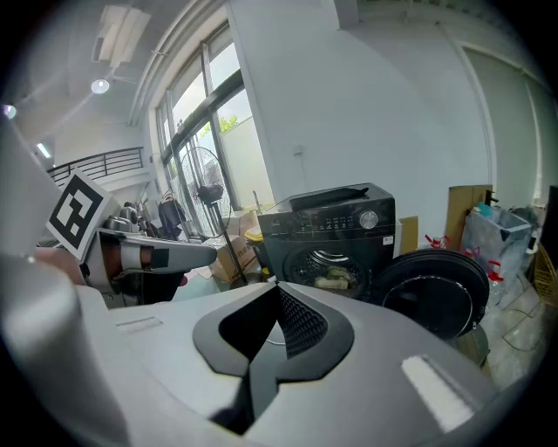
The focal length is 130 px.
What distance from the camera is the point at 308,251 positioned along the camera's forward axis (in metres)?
0.569

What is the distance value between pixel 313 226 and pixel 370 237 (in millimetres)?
219

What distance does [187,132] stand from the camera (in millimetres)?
2004

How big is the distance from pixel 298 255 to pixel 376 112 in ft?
3.945

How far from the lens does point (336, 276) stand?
684 millimetres

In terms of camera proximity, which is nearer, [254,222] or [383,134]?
[383,134]

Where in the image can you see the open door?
[433, 288]

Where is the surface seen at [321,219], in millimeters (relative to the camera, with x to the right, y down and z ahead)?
(156, -1, 481)

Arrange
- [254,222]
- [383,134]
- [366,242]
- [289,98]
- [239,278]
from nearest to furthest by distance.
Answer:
[366,242] → [383,134] → [289,98] → [239,278] → [254,222]

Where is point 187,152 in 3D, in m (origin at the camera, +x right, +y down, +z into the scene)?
(-1.955, -1.422, 2.265)

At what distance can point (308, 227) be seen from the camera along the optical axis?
518 mm

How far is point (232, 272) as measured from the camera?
1.411m

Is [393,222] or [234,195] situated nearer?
[393,222]

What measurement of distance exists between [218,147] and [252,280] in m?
2.005

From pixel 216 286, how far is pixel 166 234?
2.728 metres

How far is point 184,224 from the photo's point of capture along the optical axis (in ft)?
10.189

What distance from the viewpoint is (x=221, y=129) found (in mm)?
1766

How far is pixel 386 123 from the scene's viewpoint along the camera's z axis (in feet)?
2.326
